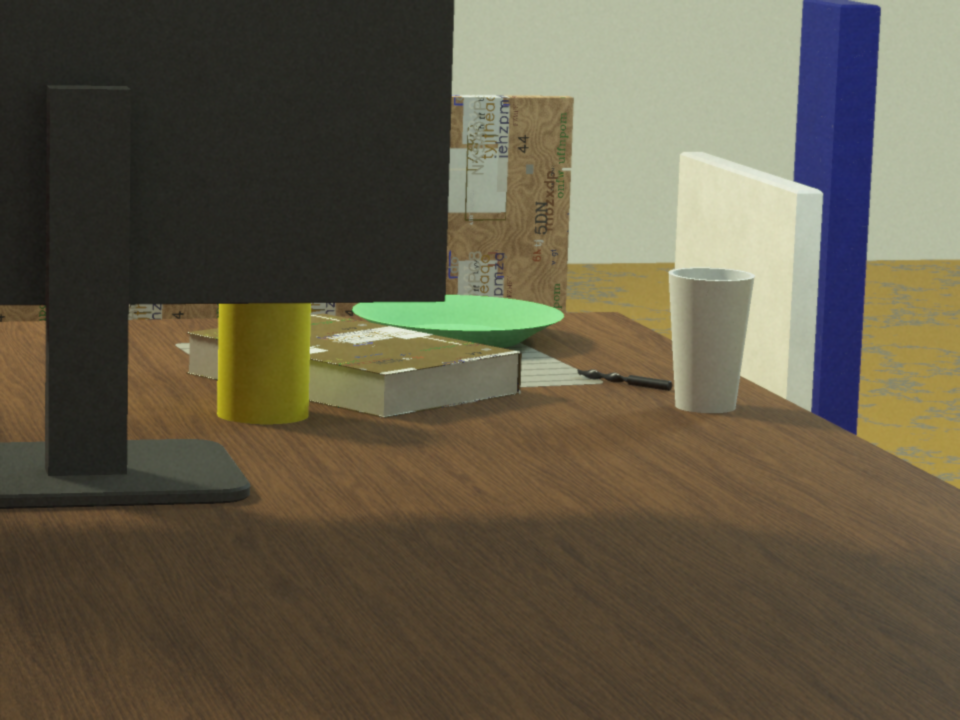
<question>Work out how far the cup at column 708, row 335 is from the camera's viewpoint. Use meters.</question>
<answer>Close to 2.32m.</answer>
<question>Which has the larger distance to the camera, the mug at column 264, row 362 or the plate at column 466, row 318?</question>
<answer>It would be the plate.</answer>
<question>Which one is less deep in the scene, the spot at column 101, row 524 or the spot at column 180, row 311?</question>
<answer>The spot at column 101, row 524 is in front.</answer>
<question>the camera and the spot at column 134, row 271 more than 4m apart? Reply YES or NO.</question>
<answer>NO</answer>
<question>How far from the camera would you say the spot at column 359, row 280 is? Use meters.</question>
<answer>Estimated at 2.05m.</answer>
